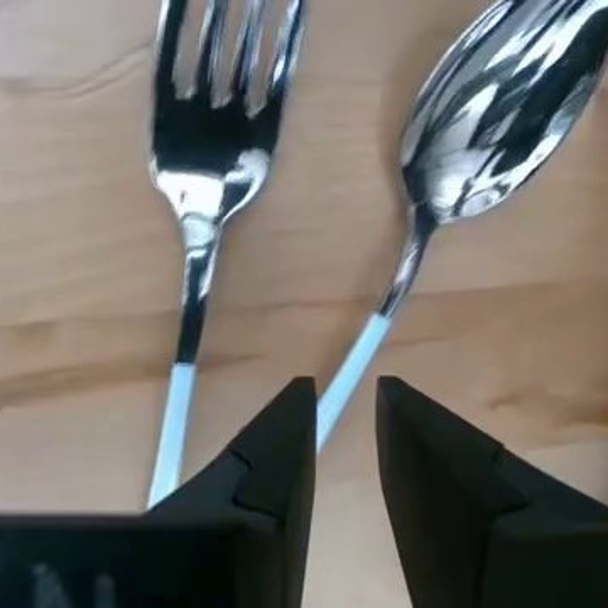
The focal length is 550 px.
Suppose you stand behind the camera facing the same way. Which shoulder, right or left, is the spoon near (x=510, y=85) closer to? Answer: right
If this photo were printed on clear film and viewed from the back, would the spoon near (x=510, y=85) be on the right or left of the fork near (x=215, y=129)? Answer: left
